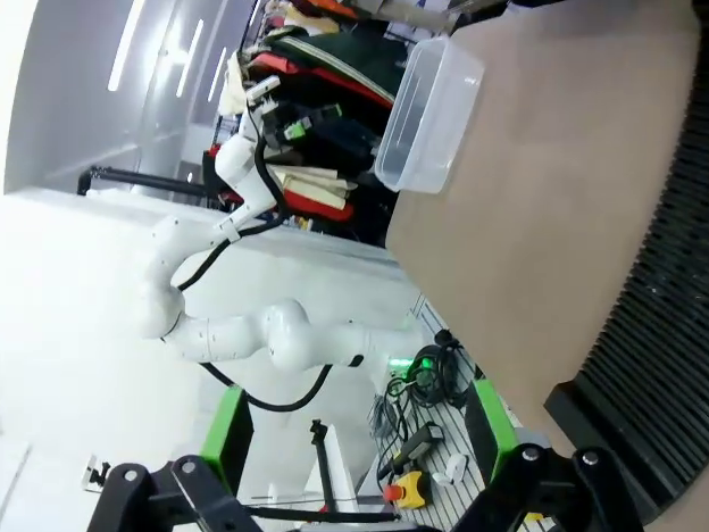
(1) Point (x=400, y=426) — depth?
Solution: Roughly 39.0 in
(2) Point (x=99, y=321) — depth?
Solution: Roughly 75.6 in
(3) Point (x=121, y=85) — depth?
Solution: Roughly 110.5 in
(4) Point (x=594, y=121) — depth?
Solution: Roughly 17.4 in
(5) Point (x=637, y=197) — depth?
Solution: Roughly 14.3 in
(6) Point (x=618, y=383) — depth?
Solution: Roughly 12.8 in
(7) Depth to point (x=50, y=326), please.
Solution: Roughly 73.5 in
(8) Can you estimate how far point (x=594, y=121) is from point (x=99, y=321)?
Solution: Roughly 90.6 in
